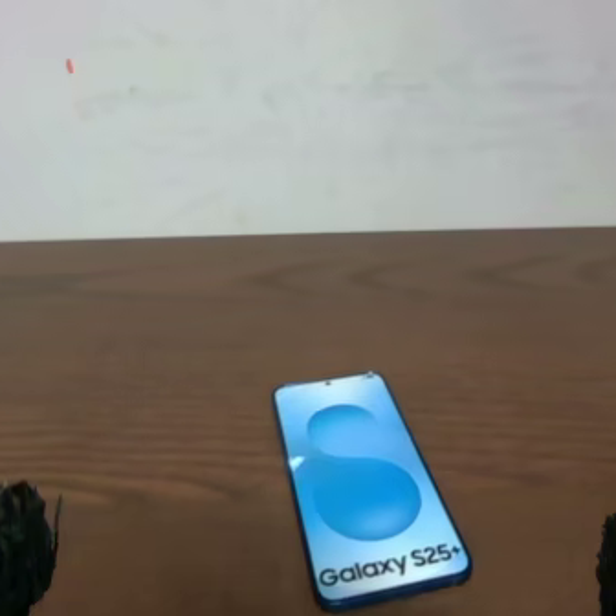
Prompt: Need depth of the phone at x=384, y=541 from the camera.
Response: The depth is 28.6 centimetres.

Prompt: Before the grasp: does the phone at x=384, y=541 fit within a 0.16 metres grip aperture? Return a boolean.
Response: True

